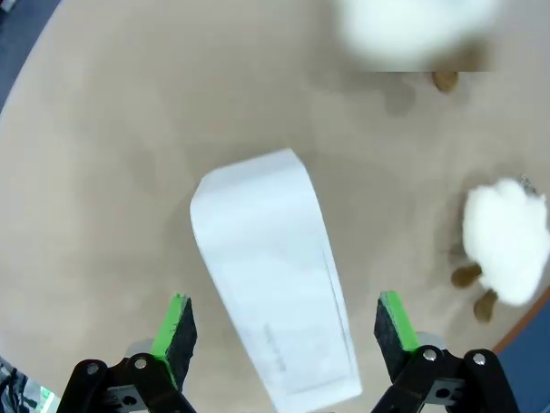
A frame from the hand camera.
Operator: Check if point (411, 242) is closer to camera than point (147, 96). True or false?
Robot: False
Operator: Point (284, 97) is how far from the camera?
Robot: 6.7 in
Operator: Is the distance from the camera to point (131, 22) smaller than the distance from the camera to point (400, 250)? True or false?
Robot: True
Operator: Report the depth value at point (322, 236).
Robot: 4.7 in
Operator: Point (400, 250) is how far from point (284, 97)?
Robot: 4.8 in
Operator: Find the distance between point (469, 277) and the camera.
Robot: 8.6 in
